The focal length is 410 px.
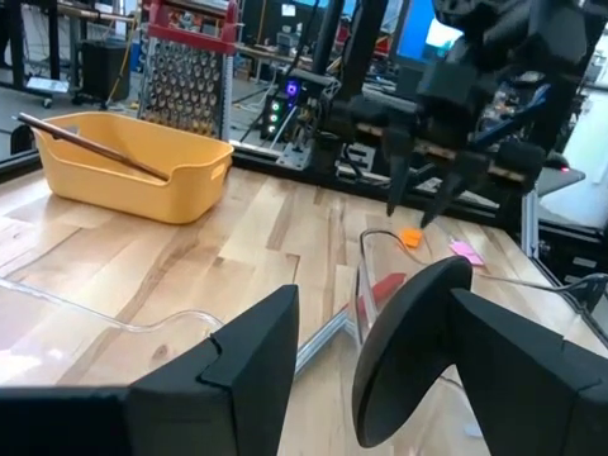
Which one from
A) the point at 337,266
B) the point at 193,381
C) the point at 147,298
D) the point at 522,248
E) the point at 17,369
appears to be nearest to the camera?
the point at 193,381

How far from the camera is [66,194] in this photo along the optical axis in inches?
20.26

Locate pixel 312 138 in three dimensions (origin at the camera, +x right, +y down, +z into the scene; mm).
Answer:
(17, -170, 787)

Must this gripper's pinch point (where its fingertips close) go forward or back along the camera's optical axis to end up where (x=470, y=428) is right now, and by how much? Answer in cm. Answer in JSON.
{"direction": "forward", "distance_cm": 19.0}

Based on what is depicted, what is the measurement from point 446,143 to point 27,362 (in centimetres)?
36.6

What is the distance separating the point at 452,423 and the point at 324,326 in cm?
13.6

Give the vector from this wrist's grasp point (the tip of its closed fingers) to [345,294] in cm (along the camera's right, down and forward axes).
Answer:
(2.7, 5.3, 34.0)

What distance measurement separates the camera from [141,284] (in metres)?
0.397

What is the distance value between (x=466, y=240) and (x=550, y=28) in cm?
40.5

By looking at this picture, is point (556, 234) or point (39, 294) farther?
point (556, 234)

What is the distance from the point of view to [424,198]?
78.8 cm

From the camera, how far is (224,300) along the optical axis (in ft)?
1.313

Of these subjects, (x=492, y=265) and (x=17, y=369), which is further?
(x=492, y=265)

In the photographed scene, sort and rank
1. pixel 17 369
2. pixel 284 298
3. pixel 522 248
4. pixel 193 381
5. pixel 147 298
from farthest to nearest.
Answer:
pixel 522 248 → pixel 147 298 → pixel 17 369 → pixel 284 298 → pixel 193 381

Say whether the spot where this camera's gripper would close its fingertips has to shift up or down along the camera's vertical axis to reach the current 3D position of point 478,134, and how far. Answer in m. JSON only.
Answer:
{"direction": "up", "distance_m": 0.104}

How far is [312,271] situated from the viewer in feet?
1.559

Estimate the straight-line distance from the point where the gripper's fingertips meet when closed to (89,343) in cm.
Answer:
28.6

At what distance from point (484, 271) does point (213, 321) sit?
1.293 ft

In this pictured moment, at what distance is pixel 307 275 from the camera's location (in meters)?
0.465

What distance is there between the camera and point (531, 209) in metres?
0.700

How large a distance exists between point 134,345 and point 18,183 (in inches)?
13.27

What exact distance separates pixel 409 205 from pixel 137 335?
559 millimetres

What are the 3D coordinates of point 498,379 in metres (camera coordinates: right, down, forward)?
(0.038, 0.030, 0.077)

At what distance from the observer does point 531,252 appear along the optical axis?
26.21 inches

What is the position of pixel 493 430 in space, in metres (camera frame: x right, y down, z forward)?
(0.038, 0.041, 0.079)

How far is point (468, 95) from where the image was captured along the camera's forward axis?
339mm

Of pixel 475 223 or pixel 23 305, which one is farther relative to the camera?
pixel 475 223
